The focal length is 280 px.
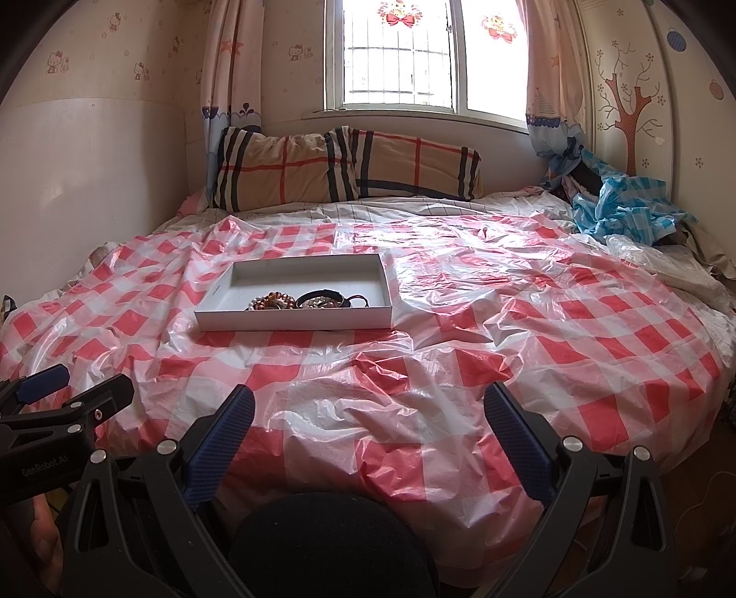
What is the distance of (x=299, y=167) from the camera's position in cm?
103.4

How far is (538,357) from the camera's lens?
0.264 meters

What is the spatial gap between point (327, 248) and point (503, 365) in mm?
510

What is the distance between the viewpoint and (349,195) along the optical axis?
3.620 feet

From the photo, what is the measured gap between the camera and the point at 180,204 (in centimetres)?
115.0

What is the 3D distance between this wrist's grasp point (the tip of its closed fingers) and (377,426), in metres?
0.113

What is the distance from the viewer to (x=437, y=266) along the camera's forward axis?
51.4 centimetres

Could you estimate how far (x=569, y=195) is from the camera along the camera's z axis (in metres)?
1.041

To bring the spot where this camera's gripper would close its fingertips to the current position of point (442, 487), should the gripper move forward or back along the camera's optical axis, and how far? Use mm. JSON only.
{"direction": "forward", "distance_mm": 48}

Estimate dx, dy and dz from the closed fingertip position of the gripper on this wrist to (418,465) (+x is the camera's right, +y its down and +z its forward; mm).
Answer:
(38, 87, 67)

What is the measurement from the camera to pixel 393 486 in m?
0.181

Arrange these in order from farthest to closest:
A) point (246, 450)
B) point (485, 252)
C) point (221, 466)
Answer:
1. point (485, 252)
2. point (246, 450)
3. point (221, 466)

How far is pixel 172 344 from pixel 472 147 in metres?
1.427

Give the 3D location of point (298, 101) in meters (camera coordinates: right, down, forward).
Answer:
(-0.339, -0.990, 1.059)

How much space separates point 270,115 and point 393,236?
976 millimetres

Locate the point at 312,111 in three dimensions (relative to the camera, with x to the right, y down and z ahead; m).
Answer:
(-0.272, -0.935, 1.086)

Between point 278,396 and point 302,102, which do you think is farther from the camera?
point 302,102

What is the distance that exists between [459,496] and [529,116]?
1565 mm

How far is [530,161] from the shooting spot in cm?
118.9

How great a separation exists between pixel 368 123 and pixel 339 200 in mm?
437

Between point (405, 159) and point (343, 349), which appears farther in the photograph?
point (405, 159)

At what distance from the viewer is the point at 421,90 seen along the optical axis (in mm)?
1214

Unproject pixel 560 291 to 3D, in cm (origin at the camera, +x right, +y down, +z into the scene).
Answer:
(34.9, -3.2, 43.1)

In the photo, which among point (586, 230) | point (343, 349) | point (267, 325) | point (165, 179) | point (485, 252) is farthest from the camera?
point (165, 179)

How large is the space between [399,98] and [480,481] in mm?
1664

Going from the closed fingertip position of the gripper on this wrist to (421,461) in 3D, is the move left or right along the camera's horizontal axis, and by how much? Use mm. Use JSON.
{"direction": "right", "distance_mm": 40}

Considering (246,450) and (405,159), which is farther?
(405,159)
